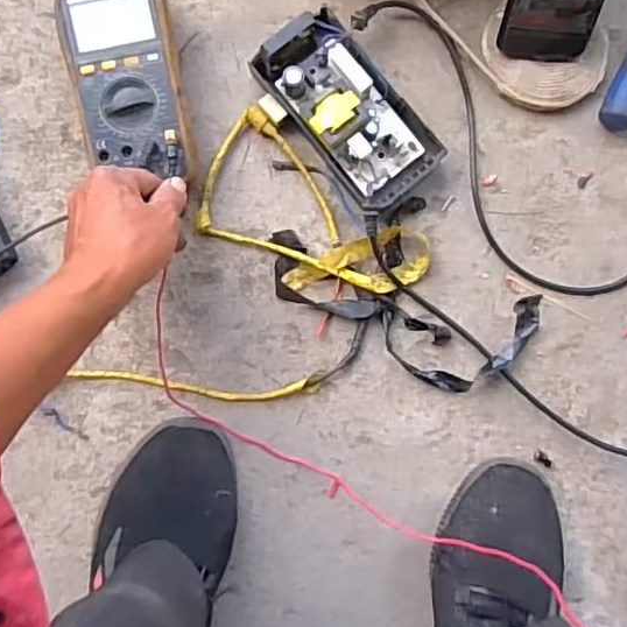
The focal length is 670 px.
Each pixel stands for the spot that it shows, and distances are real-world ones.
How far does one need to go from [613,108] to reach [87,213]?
453 mm

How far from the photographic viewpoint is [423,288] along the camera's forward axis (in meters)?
0.598

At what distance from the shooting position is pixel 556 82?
58.3 centimetres

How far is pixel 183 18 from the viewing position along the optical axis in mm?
579

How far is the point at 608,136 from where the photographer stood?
0.604m

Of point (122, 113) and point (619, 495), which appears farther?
point (619, 495)

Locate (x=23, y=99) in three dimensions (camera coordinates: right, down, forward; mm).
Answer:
(-255, -189, 579)

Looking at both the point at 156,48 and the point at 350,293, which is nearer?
the point at 156,48

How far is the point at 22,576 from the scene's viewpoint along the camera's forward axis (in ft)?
1.105

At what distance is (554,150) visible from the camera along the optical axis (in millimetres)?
605

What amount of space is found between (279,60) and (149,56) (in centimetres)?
10.8

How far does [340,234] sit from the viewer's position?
1.944 feet

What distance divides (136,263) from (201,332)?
0.151 m

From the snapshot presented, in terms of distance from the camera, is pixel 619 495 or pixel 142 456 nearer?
pixel 142 456

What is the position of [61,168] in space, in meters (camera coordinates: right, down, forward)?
(-0.221, -0.127, 0.580)

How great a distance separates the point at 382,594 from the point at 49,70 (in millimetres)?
538

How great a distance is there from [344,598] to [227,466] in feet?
0.504

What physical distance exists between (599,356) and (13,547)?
49.3 cm

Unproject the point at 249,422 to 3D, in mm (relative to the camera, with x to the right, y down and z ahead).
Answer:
(-54, 91, 585)

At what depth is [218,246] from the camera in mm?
586

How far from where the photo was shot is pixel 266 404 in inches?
23.12
